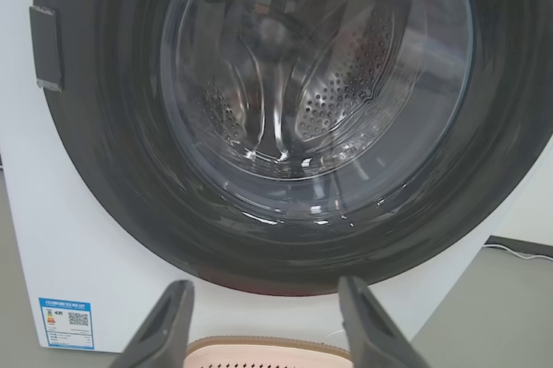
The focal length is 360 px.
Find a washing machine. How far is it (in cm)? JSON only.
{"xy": [277, 130], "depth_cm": 42.1}
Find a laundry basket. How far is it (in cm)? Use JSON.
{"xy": [227, 360], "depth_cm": 52.4}
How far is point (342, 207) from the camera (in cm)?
44.6
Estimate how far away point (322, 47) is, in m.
0.366
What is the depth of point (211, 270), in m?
0.452
